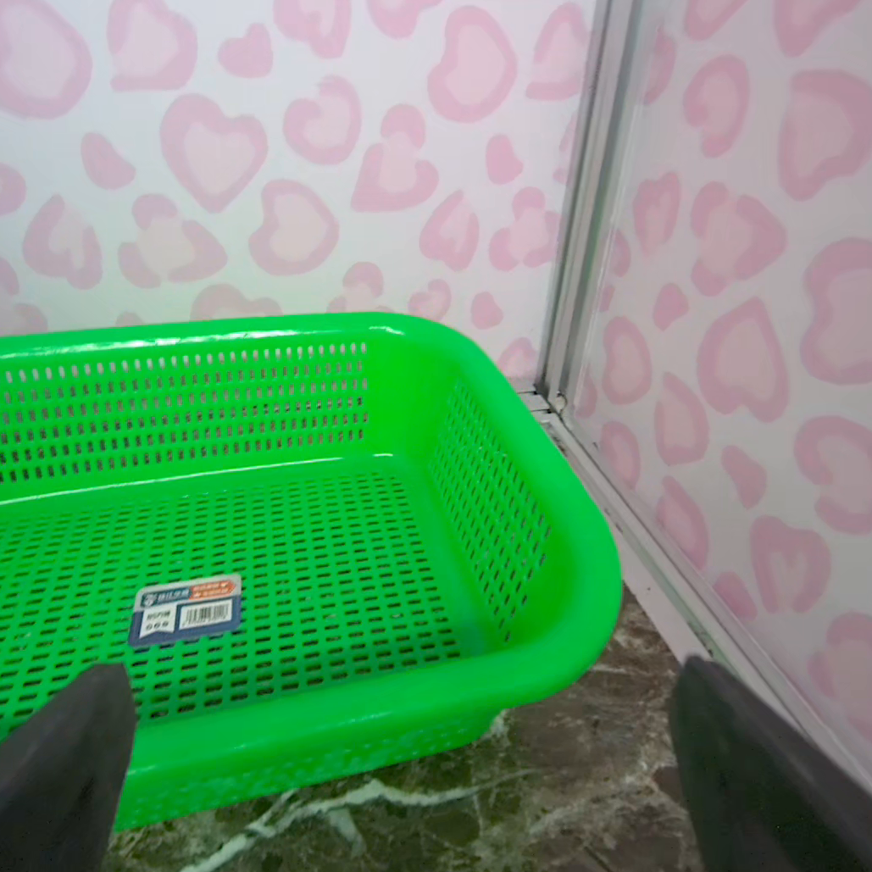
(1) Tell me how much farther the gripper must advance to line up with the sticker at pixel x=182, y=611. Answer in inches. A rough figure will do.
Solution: 6 inches.
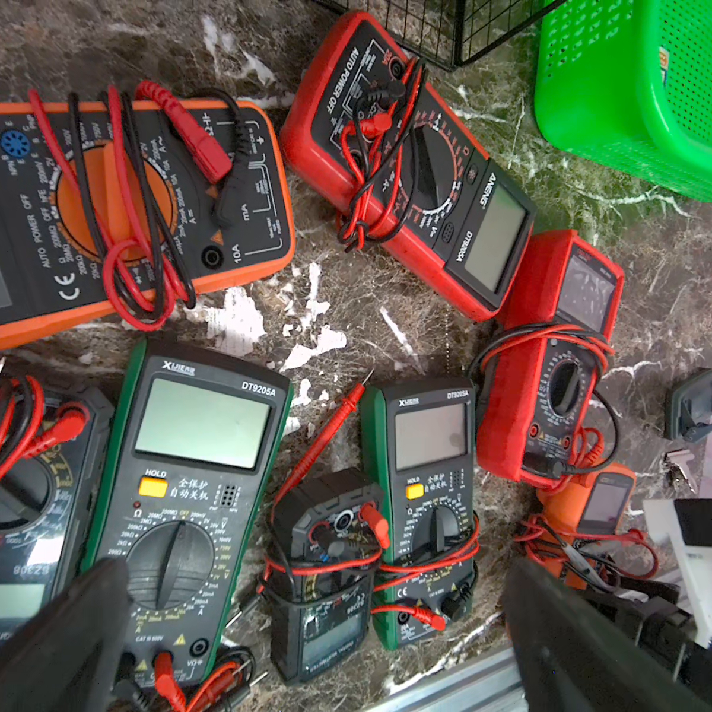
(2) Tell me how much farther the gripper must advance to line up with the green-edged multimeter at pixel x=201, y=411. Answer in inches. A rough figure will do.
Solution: 4 inches.
